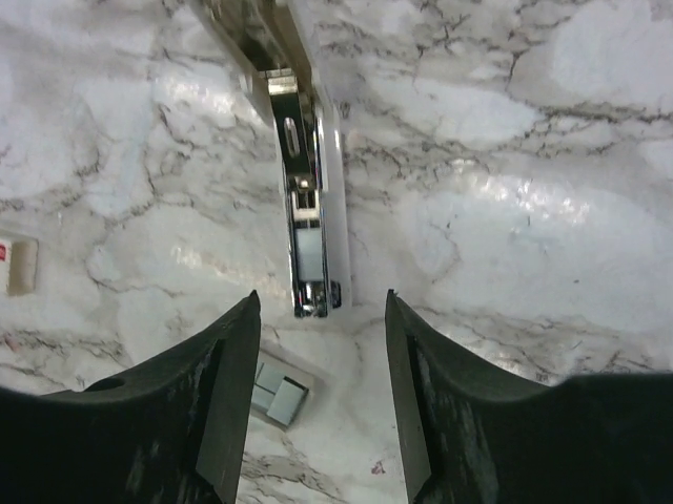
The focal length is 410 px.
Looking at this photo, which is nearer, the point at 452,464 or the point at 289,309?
the point at 452,464

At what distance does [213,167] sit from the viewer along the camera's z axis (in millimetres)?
205

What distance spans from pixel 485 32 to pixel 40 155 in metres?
0.230

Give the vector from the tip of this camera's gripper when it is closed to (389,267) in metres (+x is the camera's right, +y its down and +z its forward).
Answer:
(0.030, -0.013, 0.051)

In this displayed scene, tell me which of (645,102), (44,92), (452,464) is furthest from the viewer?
(44,92)

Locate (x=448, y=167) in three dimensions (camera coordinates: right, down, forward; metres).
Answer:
(0.050, -0.040, 0.190)

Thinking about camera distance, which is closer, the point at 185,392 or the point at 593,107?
the point at 185,392

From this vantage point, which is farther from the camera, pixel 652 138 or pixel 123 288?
pixel 123 288

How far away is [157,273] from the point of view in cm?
21.7

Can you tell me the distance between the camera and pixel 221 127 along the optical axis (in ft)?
0.661

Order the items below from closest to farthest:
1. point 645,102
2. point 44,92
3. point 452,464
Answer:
point 452,464, point 645,102, point 44,92

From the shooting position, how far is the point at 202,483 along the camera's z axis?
0.087 metres

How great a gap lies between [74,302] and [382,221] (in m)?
0.175

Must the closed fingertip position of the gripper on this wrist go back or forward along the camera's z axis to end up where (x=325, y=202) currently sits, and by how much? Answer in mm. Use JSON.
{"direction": "forward", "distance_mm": 49}

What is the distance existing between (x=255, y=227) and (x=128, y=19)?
119 mm

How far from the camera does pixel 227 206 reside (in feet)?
0.678

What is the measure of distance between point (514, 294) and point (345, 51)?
0.138m

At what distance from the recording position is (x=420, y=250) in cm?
19.7

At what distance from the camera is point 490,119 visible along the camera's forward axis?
18.5cm

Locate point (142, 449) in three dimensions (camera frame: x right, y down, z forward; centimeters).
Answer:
(-3.0, 2.9, 6.1)

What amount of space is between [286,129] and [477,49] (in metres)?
0.096

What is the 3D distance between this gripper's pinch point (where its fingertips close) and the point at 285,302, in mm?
65

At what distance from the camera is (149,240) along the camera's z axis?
215 millimetres

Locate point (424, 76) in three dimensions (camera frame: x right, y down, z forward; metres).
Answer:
(0.038, -0.081, 0.186)

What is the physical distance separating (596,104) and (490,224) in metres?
0.068

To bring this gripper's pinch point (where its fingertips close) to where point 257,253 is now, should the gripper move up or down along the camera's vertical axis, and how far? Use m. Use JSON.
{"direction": "up", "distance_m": 0.020}

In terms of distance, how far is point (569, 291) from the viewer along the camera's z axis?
0.626ft
